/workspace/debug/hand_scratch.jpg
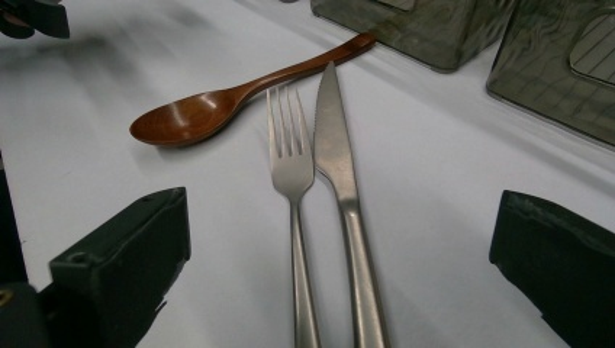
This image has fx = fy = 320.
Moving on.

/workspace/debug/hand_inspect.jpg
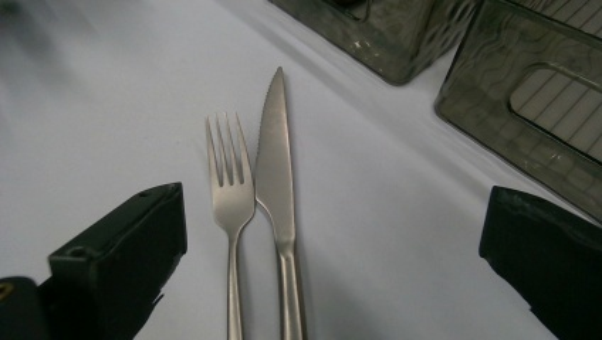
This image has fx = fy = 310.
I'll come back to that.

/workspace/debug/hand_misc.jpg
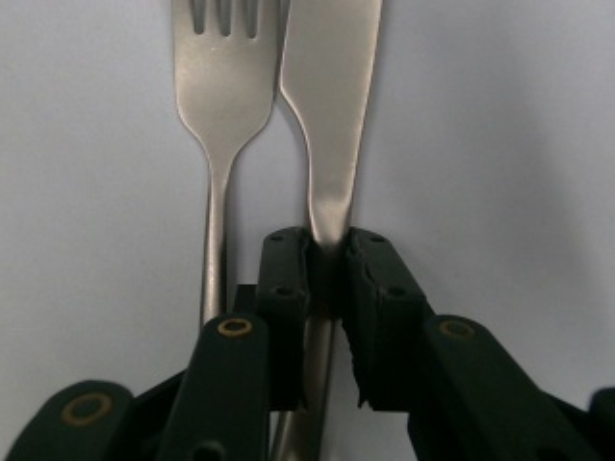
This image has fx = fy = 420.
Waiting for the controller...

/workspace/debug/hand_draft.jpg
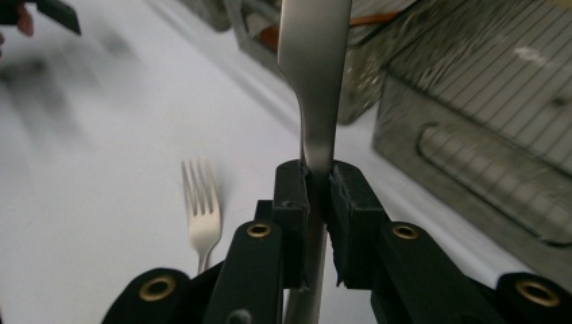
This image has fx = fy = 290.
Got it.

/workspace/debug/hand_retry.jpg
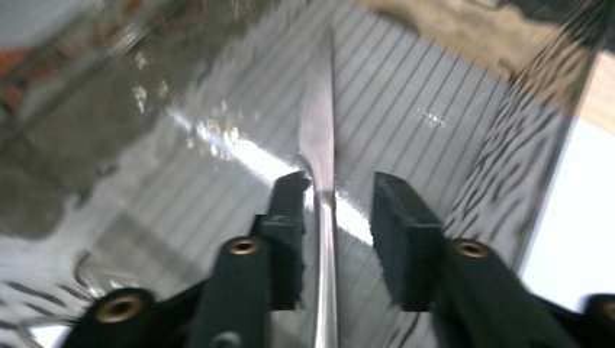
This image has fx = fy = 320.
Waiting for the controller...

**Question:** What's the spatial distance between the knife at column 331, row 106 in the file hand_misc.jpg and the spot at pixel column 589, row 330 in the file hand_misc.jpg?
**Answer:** Between the knife at column 331, row 106 in the file hand_misc.jpg and the spot at pixel column 589, row 330 in the file hand_misc.jpg, the distance is 9.4 centimetres.

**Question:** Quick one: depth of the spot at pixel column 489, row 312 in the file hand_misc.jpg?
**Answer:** From the lens, the spot at pixel column 489, row 312 in the file hand_misc.jpg is about 11.4 centimetres away.

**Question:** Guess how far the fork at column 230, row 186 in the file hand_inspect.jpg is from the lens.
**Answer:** The range from the camera to the fork at column 230, row 186 in the file hand_inspect.jpg is 17.4 centimetres.

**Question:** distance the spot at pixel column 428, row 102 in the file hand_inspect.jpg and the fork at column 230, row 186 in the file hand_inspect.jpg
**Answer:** Straight-line distance, the spot at pixel column 428, row 102 in the file hand_inspect.jpg to the fork at column 230, row 186 in the file hand_inspect.jpg: 13.0 centimetres.

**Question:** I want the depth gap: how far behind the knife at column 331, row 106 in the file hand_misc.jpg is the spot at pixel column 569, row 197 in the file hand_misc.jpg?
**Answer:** Relative to the knife at column 331, row 106 in the file hand_misc.jpg, the spot at pixel column 569, row 197 in the file hand_misc.jpg is further back by 2.6 centimetres.

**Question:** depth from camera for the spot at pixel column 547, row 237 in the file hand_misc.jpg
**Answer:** The spot at pixel column 547, row 237 in the file hand_misc.jpg sits 11.1 centimetres from the camera.

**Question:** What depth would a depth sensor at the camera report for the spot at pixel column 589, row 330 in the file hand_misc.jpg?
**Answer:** The spot at pixel column 589, row 330 in the file hand_misc.jpg lies at roughly 11.7 centimetres from the camera.

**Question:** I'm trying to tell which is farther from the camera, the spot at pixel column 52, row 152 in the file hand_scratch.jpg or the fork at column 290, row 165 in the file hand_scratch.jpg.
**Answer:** From the camera's viewpoint, the farther of the spot at pixel column 52, row 152 in the file hand_scratch.jpg and the fork at column 290, row 165 in the file hand_scratch.jpg is the spot at pixel column 52, row 152 in the file hand_scratch.jpg.

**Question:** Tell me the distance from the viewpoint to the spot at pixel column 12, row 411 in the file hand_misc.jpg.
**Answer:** The spot at pixel column 12, row 411 in the file hand_misc.jpg lies at roughly 10.8 centimetres from the camera.

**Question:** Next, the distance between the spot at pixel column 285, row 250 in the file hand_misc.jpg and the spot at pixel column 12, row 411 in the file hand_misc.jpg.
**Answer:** The distance of the spot at pixel column 285, row 250 in the file hand_misc.jpg from the spot at pixel column 12, row 411 in the file hand_misc.jpg is about 9.2 centimetres.

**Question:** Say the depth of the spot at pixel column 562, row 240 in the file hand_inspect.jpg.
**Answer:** The spot at pixel column 562, row 240 in the file hand_inspect.jpg appears at a camera distance of 6.4 centimetres.

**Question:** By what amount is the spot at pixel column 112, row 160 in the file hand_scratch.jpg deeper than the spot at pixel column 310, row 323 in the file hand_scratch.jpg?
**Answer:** Seen from the camera, the spot at pixel column 112, row 160 in the file hand_scratch.jpg lies further off than the spot at pixel column 310, row 323 in the file hand_scratch.jpg by about 7.6 centimetres.

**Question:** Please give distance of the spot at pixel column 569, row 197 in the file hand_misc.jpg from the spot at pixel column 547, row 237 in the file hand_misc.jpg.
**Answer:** A straight line from the spot at pixel column 569, row 197 in the file hand_misc.jpg to the spot at pixel column 547, row 237 in the file hand_misc.jpg would be 1.1 centimetres long.

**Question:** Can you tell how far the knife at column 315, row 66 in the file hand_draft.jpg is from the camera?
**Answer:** The depth of the knife at column 315, row 66 in the file hand_draft.jpg is 8.0 centimetres.

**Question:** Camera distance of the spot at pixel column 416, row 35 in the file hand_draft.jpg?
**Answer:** The z-distance from the camera to the spot at pixel column 416, row 35 in the file hand_draft.jpg is 20.6 centimetres.

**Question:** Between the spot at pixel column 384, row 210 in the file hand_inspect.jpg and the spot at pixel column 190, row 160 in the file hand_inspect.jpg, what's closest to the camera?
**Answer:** Checking the spot at pixel column 384, row 210 in the file hand_inspect.jpg against the spot at pixel column 190, row 160 in the file hand_inspect.jpg, the one with less depth is the spot at pixel column 384, row 210 in the file hand_inspect.jpg.

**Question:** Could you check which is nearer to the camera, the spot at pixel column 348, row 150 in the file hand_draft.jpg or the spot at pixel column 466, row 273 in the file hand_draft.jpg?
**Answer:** Of the spot at pixel column 348, row 150 in the file hand_draft.jpg and the spot at pixel column 466, row 273 in the file hand_draft.jpg, the one in front from the camera's view is the spot at pixel column 466, row 273 in the file hand_draft.jpg.

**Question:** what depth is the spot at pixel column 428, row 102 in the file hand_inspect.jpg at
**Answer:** From the lens, the spot at pixel column 428, row 102 in the file hand_inspect.jpg is about 19.1 centimetres away.

